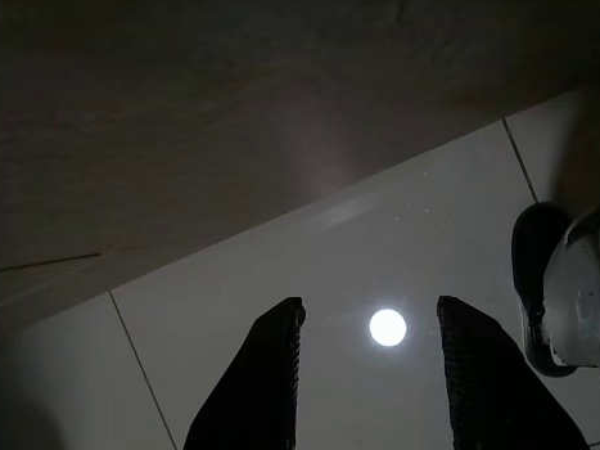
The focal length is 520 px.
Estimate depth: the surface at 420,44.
0.182 m
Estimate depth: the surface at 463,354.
0.084 m
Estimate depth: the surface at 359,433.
0.665 m
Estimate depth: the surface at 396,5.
0.138 m
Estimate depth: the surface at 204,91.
0.150 m
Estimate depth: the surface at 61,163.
0.166 m
